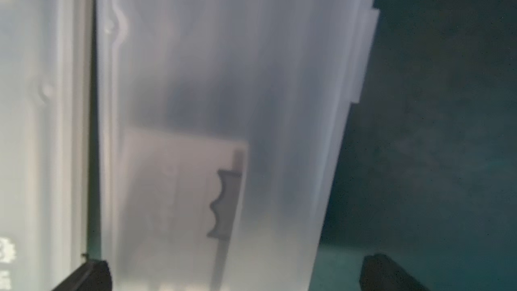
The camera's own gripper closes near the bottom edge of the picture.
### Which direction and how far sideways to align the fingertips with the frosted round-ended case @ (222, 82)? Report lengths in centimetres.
Should be 0.8cm to the left.

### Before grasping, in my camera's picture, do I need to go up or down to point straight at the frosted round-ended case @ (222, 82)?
Go up.

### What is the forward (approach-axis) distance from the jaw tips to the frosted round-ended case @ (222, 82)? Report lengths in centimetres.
About 2.3cm.

